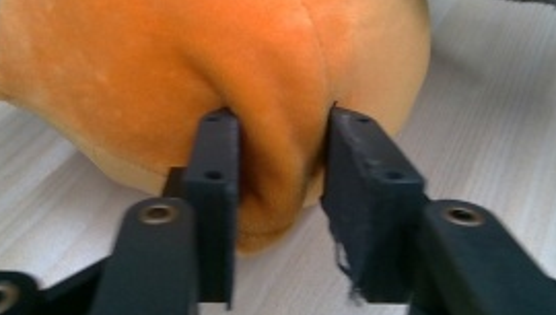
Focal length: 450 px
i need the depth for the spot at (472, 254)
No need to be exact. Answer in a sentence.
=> The spot at (472, 254) lies at roughly 6cm from the camera.
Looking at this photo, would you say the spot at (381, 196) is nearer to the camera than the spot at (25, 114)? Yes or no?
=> yes
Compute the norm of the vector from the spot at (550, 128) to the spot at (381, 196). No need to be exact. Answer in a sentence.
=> The 3D distance between the spot at (550, 128) and the spot at (381, 196) comes to 17cm.
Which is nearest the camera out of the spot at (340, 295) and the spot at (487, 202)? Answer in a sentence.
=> Between the spot at (340, 295) and the spot at (487, 202), the one that comes first in depth is the spot at (340, 295).
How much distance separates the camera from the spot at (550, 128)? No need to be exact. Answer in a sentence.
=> The camera sees the spot at (550, 128) at a depth of 21cm.
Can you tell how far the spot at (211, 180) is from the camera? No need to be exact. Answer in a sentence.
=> In camera coordinates, the spot at (211, 180) has a depth of 8cm.
